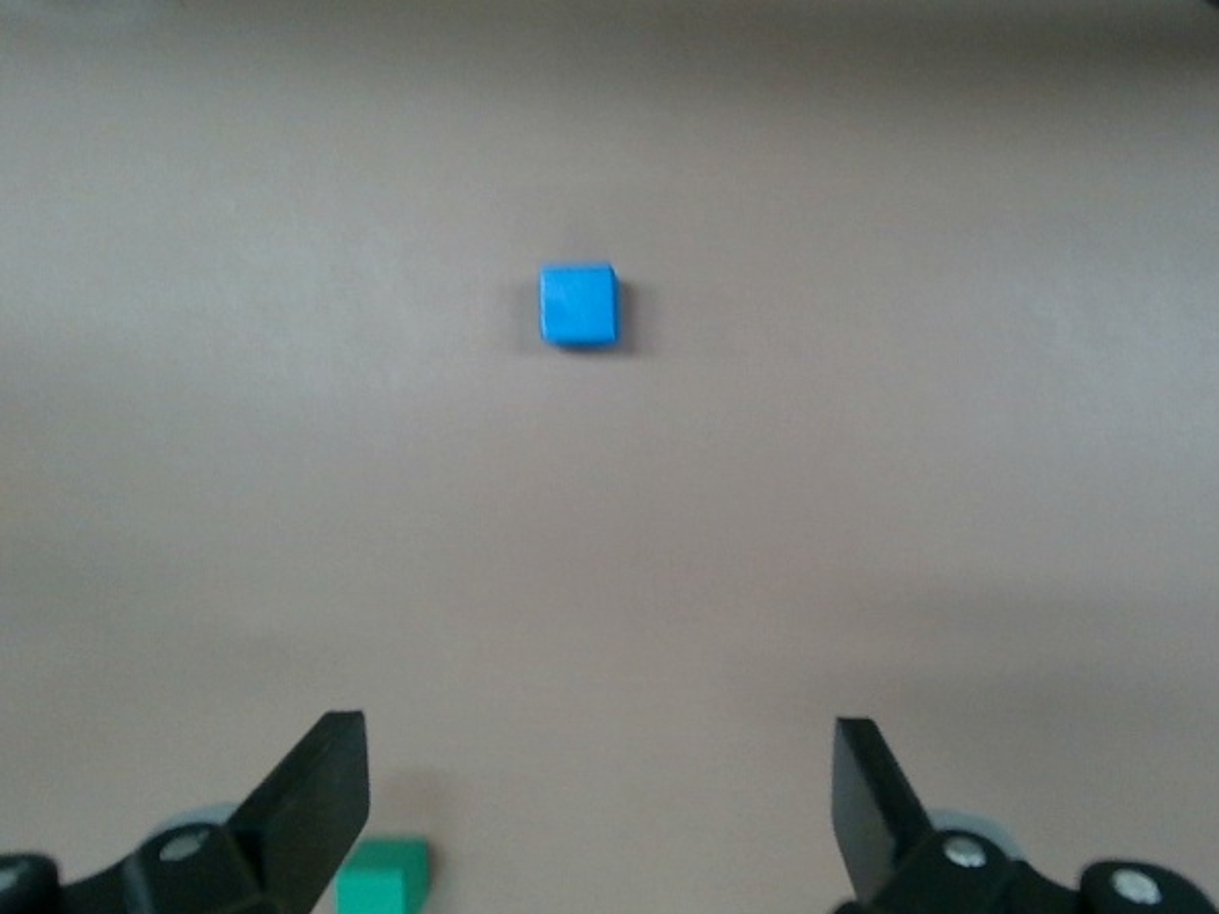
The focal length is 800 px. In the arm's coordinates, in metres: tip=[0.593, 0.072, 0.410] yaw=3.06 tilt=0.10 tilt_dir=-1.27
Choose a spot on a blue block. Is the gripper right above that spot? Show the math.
Blue block: pixel (580, 292)
Where the gripper would land: (663, 519)
Error right in the picture ~ -0.050 m
Error up in the picture ~ 0.154 m
Picture right, in the arm's axes = (cos(yaw), sin(yaw)) = (cos(3.06), sin(3.06)) = (-0.997, 0.082)
Picture up, in the arm's axes = (-sin(yaw), cos(yaw)) = (-0.082, -0.997)
Move = error right * picture right + error up * picture up = -0.050 * (-0.997, 0.082) + 0.154 * (-0.082, -0.997) = (0.037, -0.158) m
Goal = tip + move = (0.593, 0.072) + (0.037, -0.158) = (0.630, -0.086) m
Distance to move = sqrt(0.037**2 + (-0.158)**2) = 0.162 m
Lined up (within 0.02 m)? 0.162 >= 0.02, so no
